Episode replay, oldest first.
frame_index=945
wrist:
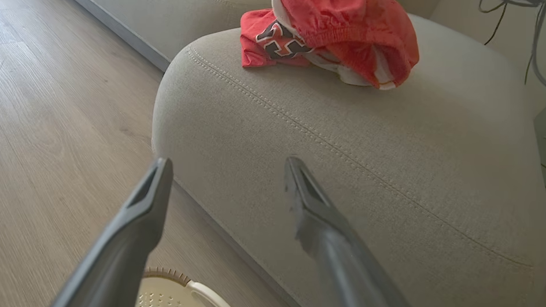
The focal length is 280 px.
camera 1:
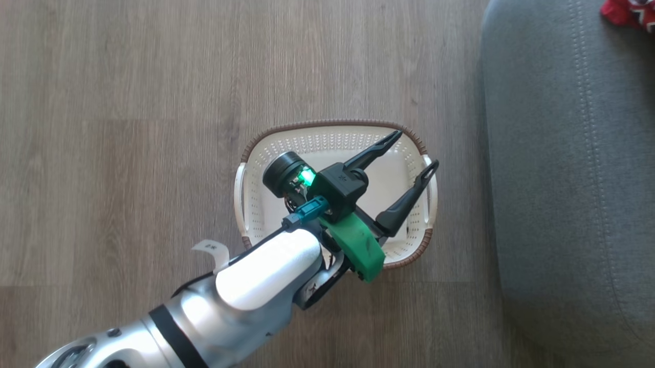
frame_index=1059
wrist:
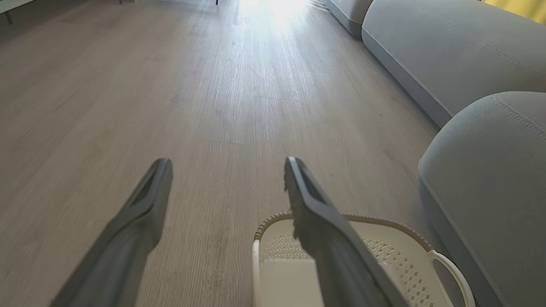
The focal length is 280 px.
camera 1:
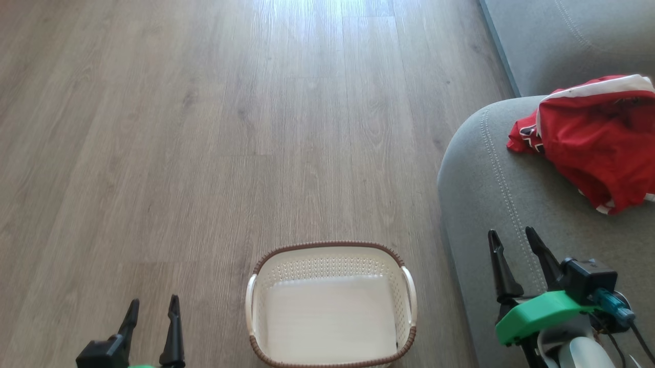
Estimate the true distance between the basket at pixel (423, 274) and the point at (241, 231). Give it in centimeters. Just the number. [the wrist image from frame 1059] 34.1
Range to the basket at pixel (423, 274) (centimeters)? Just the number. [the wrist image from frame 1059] 50.3
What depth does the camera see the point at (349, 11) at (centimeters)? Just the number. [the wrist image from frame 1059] 183.5
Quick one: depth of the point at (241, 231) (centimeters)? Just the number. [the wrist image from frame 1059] 63.4
